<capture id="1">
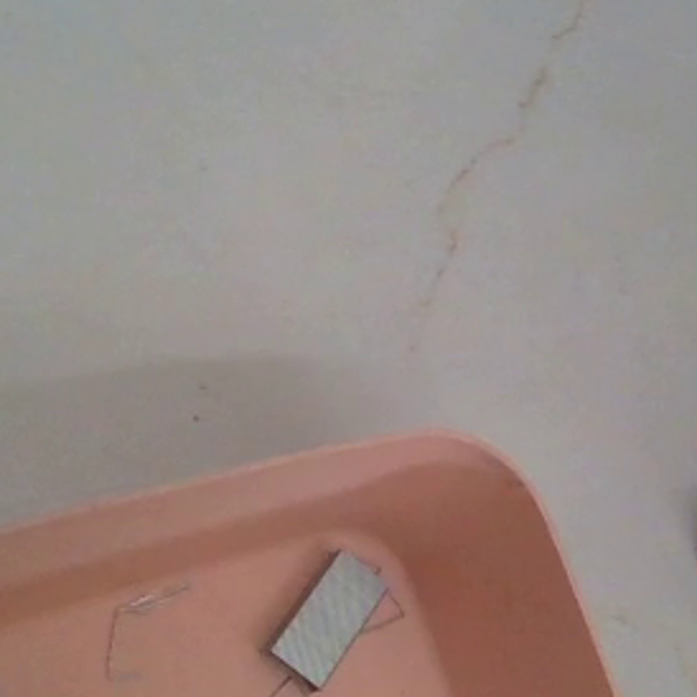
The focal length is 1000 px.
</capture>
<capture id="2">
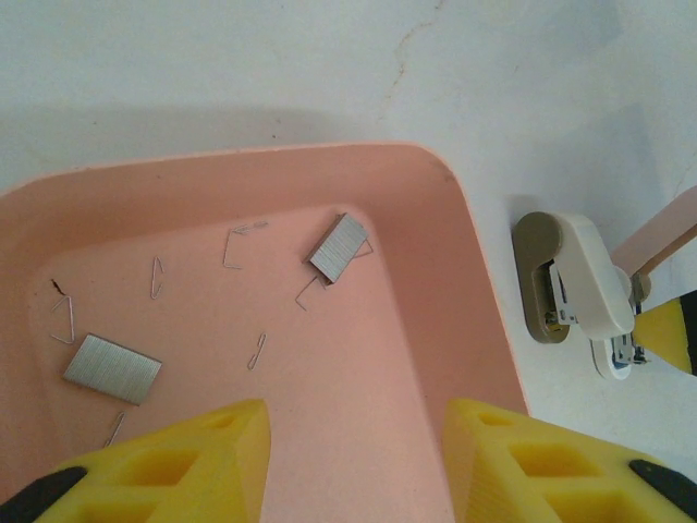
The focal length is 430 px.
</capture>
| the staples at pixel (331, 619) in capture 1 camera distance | 19.2 centimeters |
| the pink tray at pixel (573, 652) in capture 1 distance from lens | 17.7 centimeters |
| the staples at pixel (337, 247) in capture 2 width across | 1.3 centimeters |
